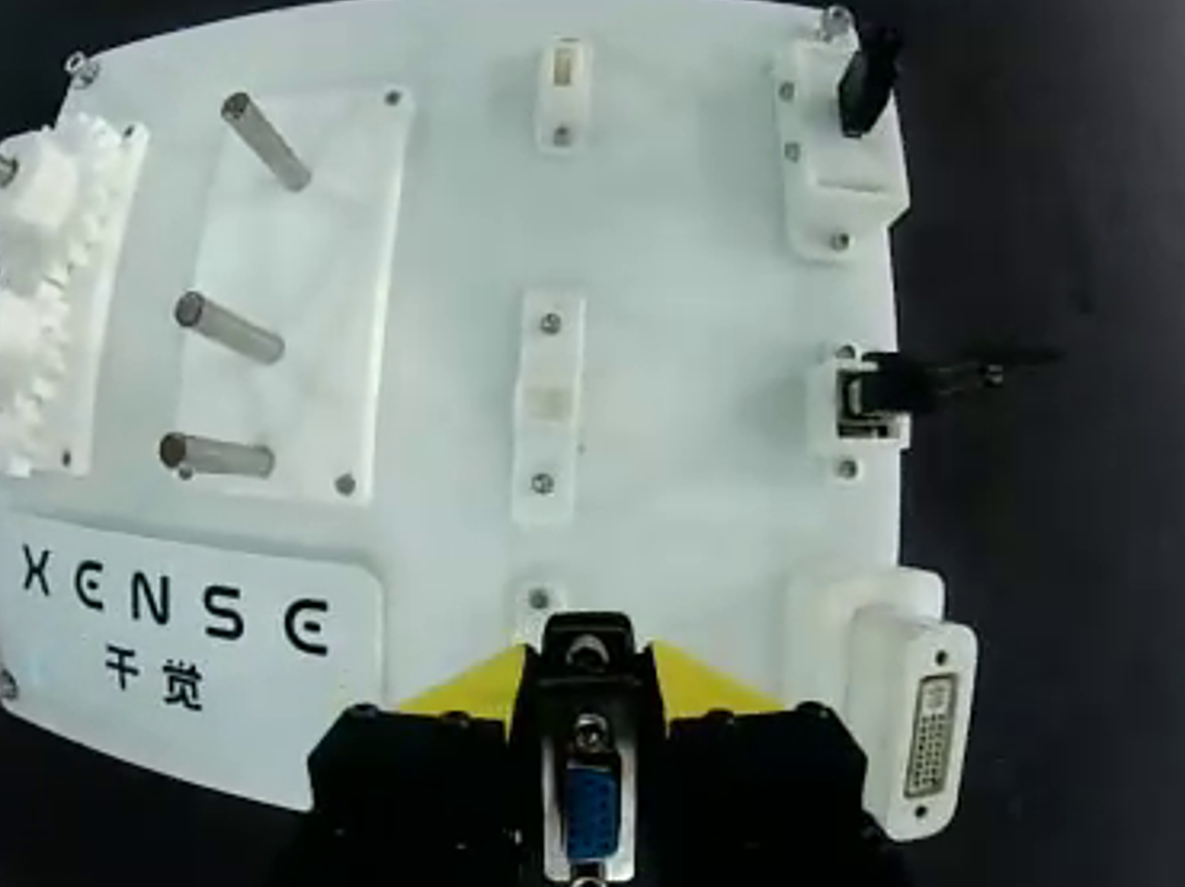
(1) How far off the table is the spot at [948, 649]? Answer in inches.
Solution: 2.5 in.
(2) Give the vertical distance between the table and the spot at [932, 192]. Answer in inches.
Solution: 0.0 in.
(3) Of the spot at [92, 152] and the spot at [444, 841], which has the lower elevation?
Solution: The spot at [92, 152].
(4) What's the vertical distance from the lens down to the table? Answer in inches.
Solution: 7.0 in.
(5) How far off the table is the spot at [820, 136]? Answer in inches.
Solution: 1.1 in.
